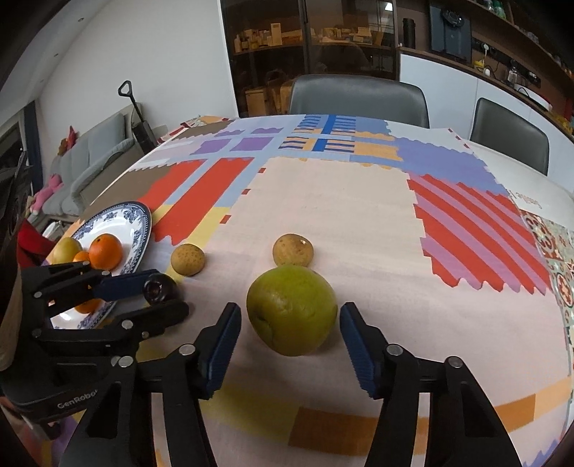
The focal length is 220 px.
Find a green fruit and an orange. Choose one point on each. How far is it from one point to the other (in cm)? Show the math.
Green fruit: at (291, 305), depth: about 9.6 cm
Orange: at (106, 253), depth: about 16.1 cm
Offset in the image plane: about 18.2 cm
Depth offset = 16.1 - 9.6 = 6.5 cm
Total distance = sqrt(offset in the image plane^2 + depth offset^2) = sqrt(18.2^2 + 6.5^2) = 19.3 cm
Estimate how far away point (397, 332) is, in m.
0.122
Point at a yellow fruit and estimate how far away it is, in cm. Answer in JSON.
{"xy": [188, 258], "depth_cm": 15.5}
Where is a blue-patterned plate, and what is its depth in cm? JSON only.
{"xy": [128, 221], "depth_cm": 22.1}
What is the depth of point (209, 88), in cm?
121.6
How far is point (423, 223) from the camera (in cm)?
18.5
